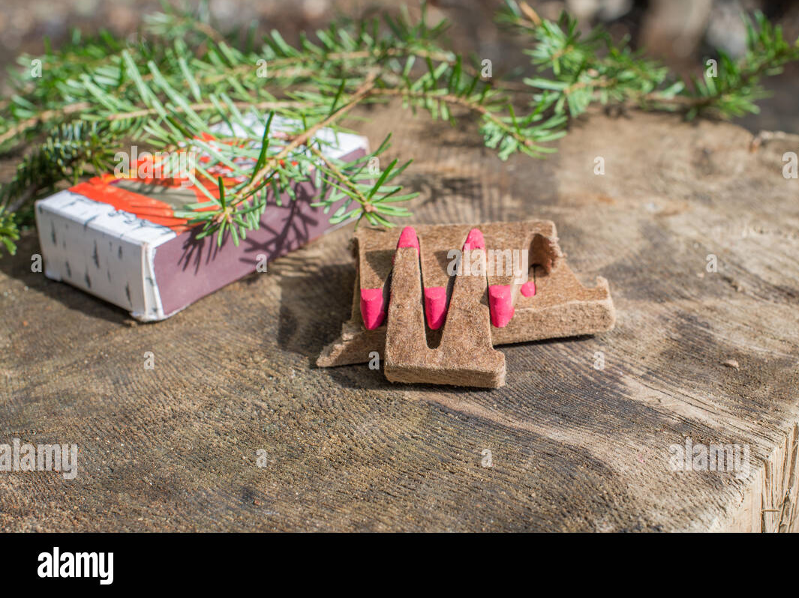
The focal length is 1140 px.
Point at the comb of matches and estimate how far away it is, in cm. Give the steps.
Pixel: (461, 300)
Opposite edges: (324, 349), (605, 282)
Span in the image = √((605 − 324)² + (349 − 282)²) = 289 px
Physical span ≈ 9.0 cm
Distance from the camera = focal length × physical span / span in the image = 1140 × 9.0 / 289 = 35.5 cm
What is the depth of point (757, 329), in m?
0.37
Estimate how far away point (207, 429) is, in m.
0.33
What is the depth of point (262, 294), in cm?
38.4
